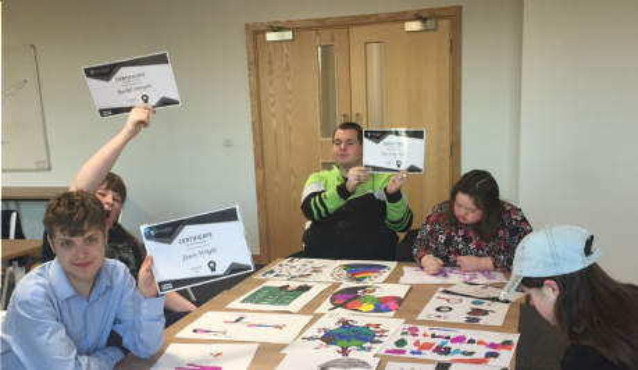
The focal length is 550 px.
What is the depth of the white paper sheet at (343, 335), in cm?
162.6
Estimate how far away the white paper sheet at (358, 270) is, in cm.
230.7
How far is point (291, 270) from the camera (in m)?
2.396
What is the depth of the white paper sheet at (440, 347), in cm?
152.7
